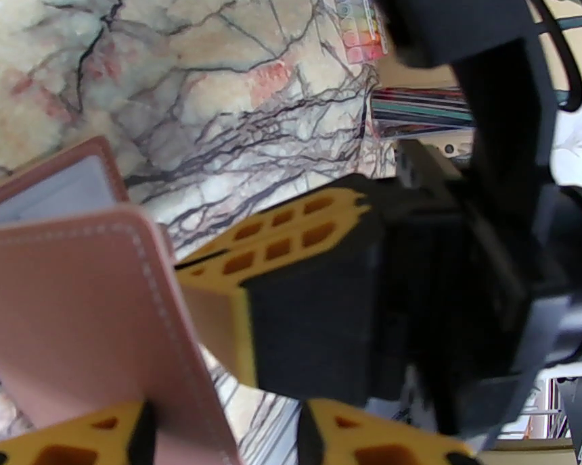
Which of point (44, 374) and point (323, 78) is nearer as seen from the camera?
point (44, 374)

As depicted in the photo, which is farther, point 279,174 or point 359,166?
point 359,166

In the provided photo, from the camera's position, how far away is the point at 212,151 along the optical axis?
8.75 inches

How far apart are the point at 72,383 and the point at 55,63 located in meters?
0.109

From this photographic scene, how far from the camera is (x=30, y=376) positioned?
103 mm

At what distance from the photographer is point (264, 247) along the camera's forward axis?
0.127m

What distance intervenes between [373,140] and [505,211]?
402 millimetres

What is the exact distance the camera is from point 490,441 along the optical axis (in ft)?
0.342

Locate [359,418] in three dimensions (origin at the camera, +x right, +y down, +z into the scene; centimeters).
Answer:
(1.4, 3.7, 8.2)

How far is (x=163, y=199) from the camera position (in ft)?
0.626

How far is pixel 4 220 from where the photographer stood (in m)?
0.117

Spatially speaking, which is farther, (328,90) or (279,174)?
(328,90)

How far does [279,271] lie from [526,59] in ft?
0.261

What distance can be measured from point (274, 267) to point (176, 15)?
146 millimetres

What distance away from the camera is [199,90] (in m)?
0.211

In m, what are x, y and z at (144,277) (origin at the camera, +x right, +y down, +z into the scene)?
(-0.024, 0.008, 0.072)

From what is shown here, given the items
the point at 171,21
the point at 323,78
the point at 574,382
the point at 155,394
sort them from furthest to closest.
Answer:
the point at 574,382
the point at 323,78
the point at 171,21
the point at 155,394

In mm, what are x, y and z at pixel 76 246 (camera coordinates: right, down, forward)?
(-37, 3, 72)

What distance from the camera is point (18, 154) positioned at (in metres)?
0.124

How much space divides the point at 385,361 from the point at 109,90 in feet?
0.454

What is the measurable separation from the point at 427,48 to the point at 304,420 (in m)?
0.081

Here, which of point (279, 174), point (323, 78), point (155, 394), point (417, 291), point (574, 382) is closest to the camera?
point (155, 394)

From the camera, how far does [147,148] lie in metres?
0.180
